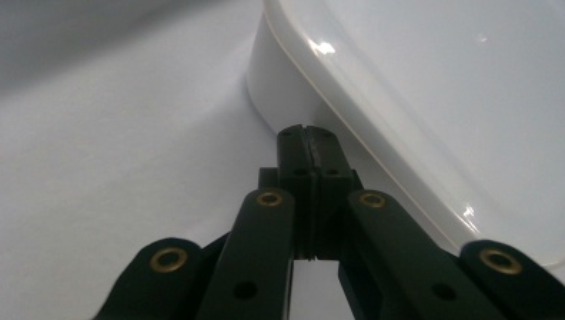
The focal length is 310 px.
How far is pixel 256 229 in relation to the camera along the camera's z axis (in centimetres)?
6.6

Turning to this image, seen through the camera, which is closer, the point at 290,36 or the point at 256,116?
the point at 290,36

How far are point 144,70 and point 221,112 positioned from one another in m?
0.036

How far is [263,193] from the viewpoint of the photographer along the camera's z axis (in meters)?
0.079

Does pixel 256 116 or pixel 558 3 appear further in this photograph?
pixel 558 3

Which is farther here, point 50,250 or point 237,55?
point 237,55

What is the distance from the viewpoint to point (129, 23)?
0.432 ft

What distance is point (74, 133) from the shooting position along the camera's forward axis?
0.115m

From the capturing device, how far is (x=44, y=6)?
4.86 inches

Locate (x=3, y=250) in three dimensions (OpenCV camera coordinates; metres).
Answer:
(-0.090, 0.029, 0.100)

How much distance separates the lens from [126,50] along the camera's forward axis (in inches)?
5.05

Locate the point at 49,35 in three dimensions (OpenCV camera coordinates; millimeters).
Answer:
(-92, -49, 121)

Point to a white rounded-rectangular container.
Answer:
(443, 96)

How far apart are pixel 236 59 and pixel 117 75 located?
0.050m

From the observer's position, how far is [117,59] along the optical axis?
0.415 ft

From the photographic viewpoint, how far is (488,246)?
64 mm

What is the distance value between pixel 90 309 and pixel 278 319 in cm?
8.9

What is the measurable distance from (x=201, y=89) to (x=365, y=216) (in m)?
0.093
